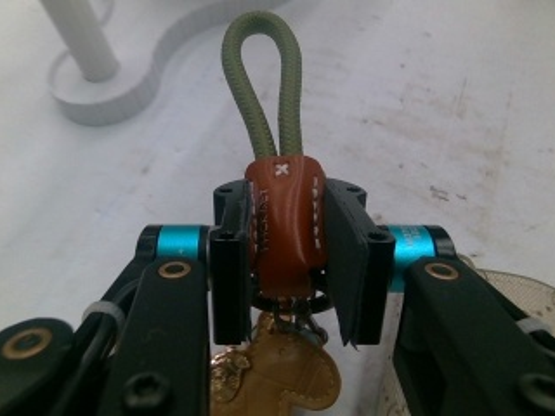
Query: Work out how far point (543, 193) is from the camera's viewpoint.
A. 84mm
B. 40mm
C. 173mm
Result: C
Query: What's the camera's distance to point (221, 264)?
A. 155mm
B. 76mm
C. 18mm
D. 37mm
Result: B
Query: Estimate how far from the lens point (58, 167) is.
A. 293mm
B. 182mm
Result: B
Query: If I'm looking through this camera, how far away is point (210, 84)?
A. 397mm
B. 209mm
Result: B
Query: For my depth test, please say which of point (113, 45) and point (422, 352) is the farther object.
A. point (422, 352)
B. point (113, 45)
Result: B
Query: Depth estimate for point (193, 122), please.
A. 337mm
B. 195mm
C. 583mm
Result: B
